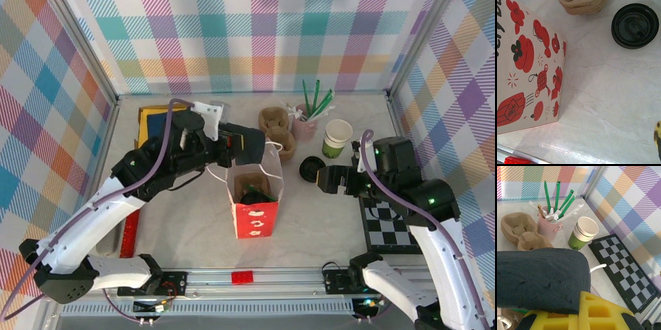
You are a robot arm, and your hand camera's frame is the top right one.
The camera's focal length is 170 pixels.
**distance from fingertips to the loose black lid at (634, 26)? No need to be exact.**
Approximately 32 cm.

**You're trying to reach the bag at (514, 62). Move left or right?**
Left.

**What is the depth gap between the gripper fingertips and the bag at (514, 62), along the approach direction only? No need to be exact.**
Approximately 14 cm.

